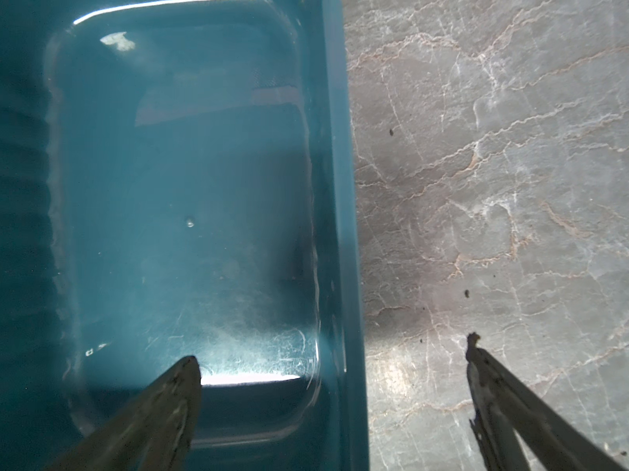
### Camera-to-point at <183, 64> range?
0.145 m.

### How far off is the point at <77, 33> from the point at <105, 378>?
0.174 m.

### Checking: how far is the point at <533, 212> from my camera right now?
0.134 m.

